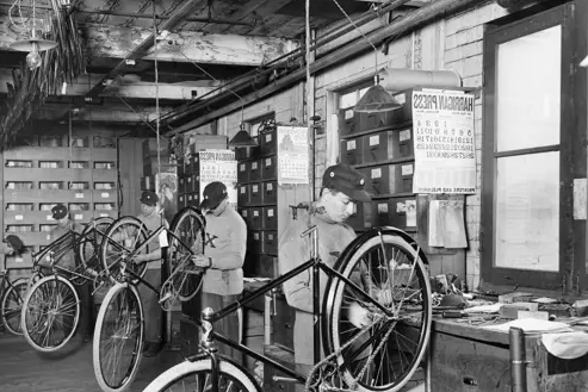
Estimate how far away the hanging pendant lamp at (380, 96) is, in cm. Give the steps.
Opposite edges: (354, 105), (401, 105)
Physical span ≈ 28.9 cm
Span in pixels = 401 - 354 = 47 px
Focal length ≈ 660 px
Distance from the camera = focal length * physical span / span in pixels = 660 * 28.9 / 47 = 405.8 cm
